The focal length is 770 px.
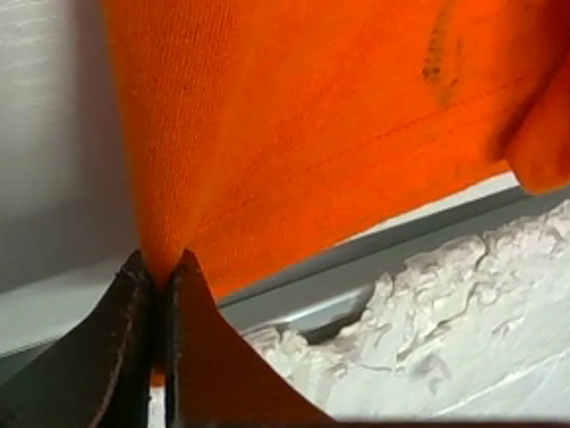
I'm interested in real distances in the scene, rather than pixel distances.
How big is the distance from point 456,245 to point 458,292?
19mm

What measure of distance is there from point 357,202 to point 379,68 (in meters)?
0.03

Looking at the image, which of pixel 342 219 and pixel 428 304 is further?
pixel 428 304

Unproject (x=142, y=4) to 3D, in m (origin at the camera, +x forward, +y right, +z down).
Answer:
(0.113, -0.021, -0.031)

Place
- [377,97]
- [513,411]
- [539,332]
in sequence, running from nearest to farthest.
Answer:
[377,97] < [539,332] < [513,411]

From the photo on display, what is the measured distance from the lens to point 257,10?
0.12 meters

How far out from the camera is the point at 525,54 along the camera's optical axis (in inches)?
6.88

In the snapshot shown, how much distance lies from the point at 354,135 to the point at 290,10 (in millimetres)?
36

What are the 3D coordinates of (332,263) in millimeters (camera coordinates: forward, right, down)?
(205, 12, 13)

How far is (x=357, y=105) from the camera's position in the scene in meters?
0.15

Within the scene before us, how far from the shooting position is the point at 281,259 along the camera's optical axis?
6.48 inches

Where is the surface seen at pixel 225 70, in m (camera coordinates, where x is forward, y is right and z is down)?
(0.124, -0.010, -0.023)

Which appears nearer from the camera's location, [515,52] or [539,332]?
[515,52]

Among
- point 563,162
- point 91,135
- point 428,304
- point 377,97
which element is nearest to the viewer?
point 91,135

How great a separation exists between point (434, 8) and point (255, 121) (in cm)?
4.3

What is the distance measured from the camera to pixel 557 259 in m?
0.27

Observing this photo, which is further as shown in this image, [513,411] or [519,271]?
[513,411]

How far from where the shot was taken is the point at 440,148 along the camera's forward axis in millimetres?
176

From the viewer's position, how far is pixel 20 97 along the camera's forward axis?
11.8 cm

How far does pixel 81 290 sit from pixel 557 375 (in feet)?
0.85

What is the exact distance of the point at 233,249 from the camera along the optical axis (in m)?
0.15

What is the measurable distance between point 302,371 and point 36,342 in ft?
0.26

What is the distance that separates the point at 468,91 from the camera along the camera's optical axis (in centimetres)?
17.1
